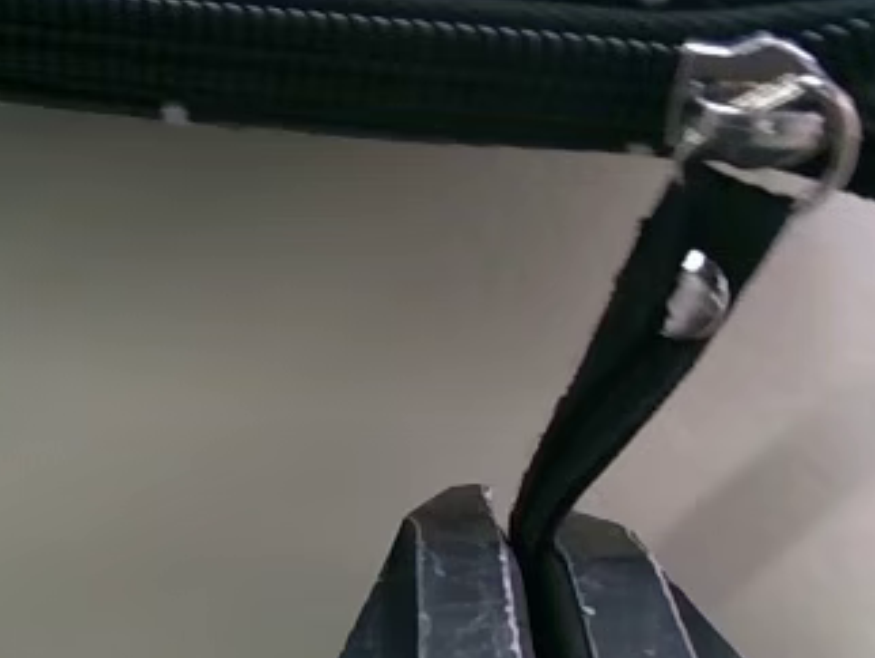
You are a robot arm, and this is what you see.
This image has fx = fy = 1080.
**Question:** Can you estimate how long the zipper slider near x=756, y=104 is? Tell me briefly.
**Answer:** 1.3 centimeters end to end.

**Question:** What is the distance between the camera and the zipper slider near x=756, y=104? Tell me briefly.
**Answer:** About 7.2 centimeters.

